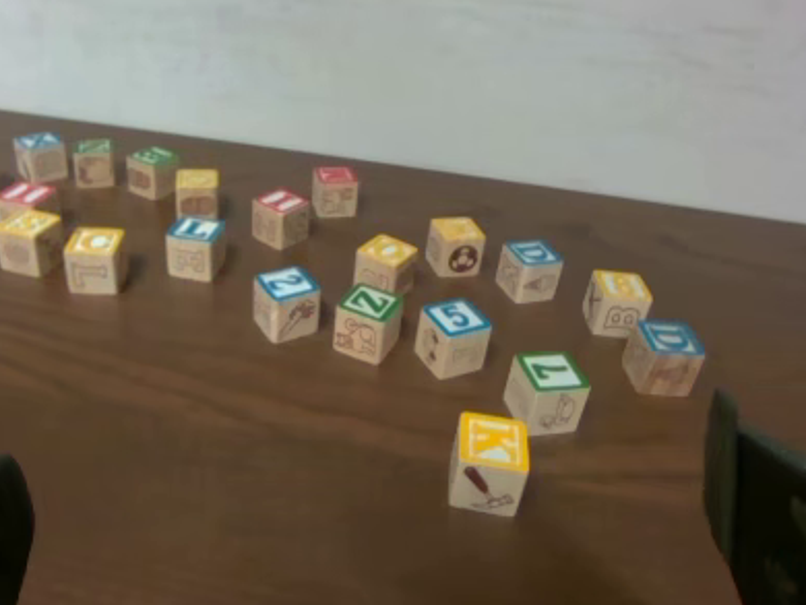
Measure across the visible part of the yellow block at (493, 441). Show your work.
Actual span ~ 2.9 cm
Endpoints: (459, 436), (525, 446)
Span in the image = sqrt((525 - 459)**2 + (446 - 436)**2) = 67 px
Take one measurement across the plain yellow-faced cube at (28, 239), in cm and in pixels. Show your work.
Actual span ~ 4.1 cm
Endpoints: (28, 211), (28, 275)
Span in the image = 275 - 211 = 64 px
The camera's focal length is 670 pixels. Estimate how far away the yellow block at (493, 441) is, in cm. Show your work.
Distance = focal length * actual span / span in the image = 670 * 2.9 / 67 = 29.0 cm
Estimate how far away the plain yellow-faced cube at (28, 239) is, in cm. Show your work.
Distance = focal length * actual span / span in the image = 670 * 4.1 / 64 = 42.9 cm
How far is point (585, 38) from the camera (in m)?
0.546
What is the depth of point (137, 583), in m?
0.257
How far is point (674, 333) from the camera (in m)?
0.375
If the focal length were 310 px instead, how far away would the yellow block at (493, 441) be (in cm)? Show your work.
Distance = focal length * actual span / span in the image = 310 * 2.9 / 67 = 13.4 cm
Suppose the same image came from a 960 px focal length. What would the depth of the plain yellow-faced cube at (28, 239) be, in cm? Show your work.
Distance = focal length * actual span / span in the image = 960 * 4.1 / 64 = 61.5 cm
